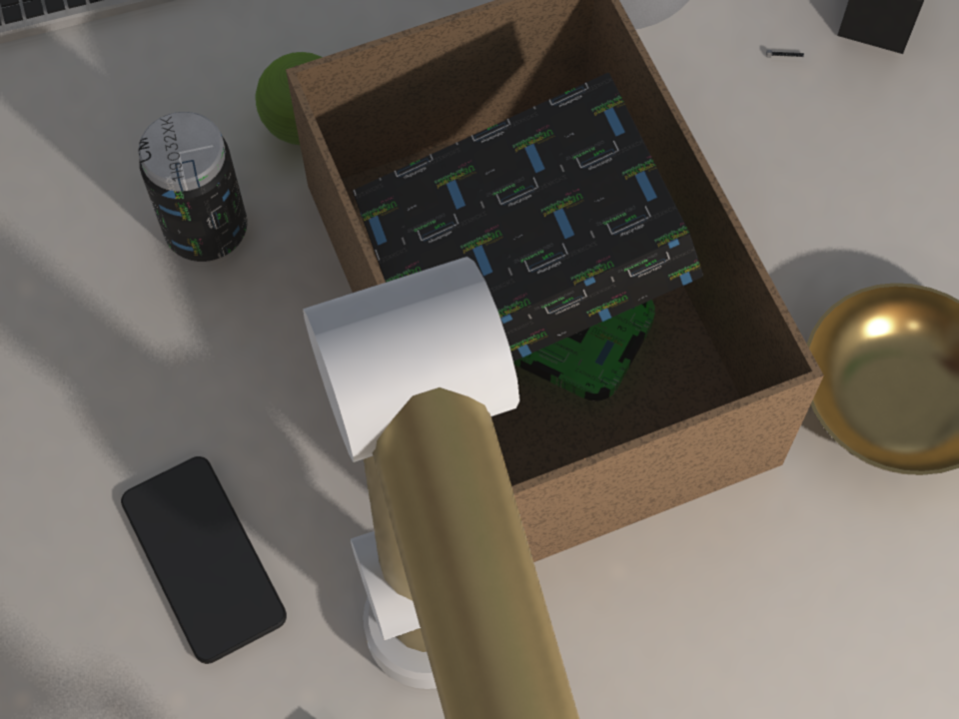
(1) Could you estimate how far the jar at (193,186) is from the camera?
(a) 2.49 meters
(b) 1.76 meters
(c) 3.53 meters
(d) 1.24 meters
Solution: d
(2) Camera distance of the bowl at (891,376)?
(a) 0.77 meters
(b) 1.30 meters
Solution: b
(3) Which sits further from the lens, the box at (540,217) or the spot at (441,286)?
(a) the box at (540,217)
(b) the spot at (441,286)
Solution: a
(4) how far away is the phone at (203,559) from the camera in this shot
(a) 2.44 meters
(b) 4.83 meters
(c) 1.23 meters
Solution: c
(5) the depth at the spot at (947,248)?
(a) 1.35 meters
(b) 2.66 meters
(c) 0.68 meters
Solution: a
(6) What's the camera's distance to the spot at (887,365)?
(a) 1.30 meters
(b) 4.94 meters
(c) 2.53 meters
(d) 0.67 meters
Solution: a
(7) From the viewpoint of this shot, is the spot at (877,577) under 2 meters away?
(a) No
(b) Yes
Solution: b
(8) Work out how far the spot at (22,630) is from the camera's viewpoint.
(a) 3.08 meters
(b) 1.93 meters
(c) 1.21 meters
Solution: c
